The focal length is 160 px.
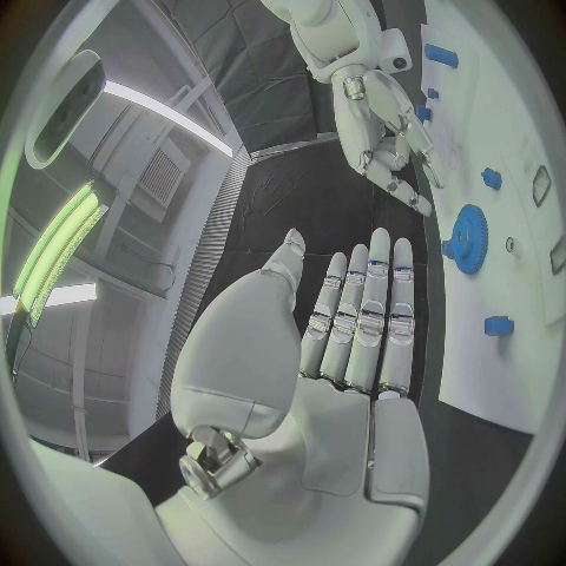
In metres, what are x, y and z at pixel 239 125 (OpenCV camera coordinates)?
(-0.401, -1.110, 1.111)

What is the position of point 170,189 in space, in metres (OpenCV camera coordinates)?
(-1.521, -1.003, 1.655)

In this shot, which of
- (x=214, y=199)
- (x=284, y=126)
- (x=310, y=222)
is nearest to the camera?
(x=310, y=222)

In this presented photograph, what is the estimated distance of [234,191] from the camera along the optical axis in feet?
4.729

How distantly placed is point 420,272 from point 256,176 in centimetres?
134.6

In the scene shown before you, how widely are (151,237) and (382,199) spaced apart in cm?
232.9

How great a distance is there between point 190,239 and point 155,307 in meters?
0.781

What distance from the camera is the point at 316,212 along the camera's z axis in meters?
0.863

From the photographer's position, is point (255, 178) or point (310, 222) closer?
point (310, 222)

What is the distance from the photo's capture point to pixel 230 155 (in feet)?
5.607

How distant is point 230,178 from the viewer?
1.594 metres

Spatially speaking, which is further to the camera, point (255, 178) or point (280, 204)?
point (255, 178)

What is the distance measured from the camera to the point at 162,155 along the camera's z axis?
142.4cm

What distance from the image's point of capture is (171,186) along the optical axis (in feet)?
5.449

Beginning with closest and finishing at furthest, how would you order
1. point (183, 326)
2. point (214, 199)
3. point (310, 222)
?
point (310, 222), point (183, 326), point (214, 199)

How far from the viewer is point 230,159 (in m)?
1.828

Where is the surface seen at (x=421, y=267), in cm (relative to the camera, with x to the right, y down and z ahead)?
(56.1, -5.7, 52.2)

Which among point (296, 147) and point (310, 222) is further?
point (296, 147)

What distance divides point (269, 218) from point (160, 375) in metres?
1.627

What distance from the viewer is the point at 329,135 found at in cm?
102.0

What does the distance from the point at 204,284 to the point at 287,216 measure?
838mm

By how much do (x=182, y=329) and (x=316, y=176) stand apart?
1.519 m

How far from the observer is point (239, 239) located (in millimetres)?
1153
